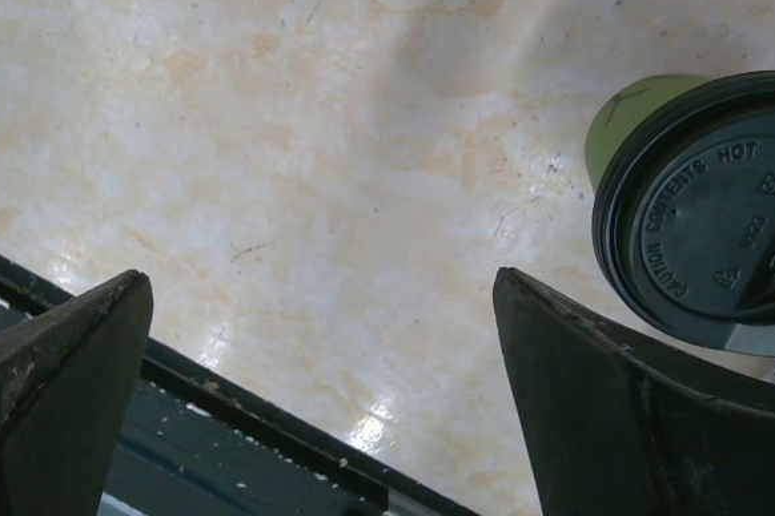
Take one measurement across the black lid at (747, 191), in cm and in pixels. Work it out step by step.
True size: about 8.6 cm
Edge pixels: (747, 73), (747, 353)
Apparent size = 353 - 73 = 280 px
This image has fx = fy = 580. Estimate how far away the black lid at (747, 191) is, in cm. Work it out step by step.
Depth = focal length * true size / apparent size = 580 * 8.6 / 280 = 17.8 cm
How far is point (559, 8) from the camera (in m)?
0.264
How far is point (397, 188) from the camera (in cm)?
31.0
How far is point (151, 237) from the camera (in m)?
0.354
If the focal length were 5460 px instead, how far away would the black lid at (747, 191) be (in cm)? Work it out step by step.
Depth = focal length * true size / apparent size = 5460 * 8.6 / 280 = 167.7 cm
